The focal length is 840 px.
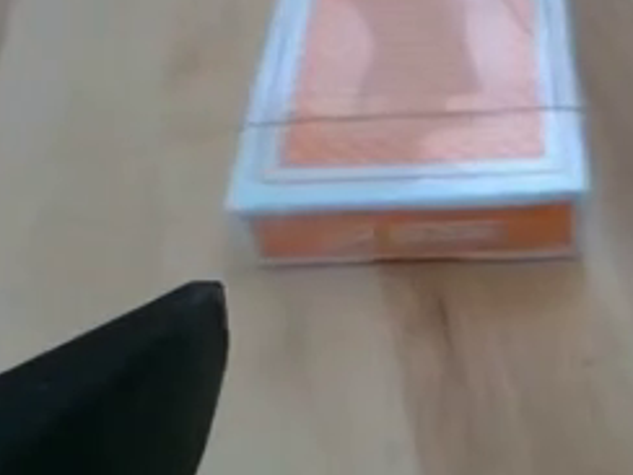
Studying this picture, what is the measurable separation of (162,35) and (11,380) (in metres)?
0.16

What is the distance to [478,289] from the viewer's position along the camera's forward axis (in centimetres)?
15.9

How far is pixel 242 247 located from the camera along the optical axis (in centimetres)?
17.7

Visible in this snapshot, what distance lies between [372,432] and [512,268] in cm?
4.1

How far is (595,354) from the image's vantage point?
0.476ft

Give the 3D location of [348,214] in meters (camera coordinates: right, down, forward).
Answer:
(0.006, -0.004, 0.156)

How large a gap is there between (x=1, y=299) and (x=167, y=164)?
4.4 cm

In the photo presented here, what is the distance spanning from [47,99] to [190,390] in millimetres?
141

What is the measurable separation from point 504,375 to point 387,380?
0.068 ft

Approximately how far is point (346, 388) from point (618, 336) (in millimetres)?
49

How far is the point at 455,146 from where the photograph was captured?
6.17 inches

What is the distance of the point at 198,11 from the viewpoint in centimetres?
23.4

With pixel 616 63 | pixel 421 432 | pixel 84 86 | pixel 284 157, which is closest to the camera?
pixel 421 432

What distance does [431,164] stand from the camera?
0.15 meters

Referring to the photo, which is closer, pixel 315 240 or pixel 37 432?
pixel 37 432

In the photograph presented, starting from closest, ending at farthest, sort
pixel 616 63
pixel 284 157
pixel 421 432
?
pixel 421 432 < pixel 284 157 < pixel 616 63

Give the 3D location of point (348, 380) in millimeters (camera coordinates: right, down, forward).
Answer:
(6, 25, 153)

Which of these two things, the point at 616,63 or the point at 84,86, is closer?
the point at 616,63

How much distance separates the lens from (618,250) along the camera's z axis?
158 mm

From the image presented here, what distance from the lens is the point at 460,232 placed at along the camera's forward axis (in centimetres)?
15.6

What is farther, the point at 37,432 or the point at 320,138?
the point at 320,138

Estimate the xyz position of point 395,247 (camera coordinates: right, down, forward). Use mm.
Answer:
(16, 2, 163)

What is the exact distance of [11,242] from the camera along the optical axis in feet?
0.63
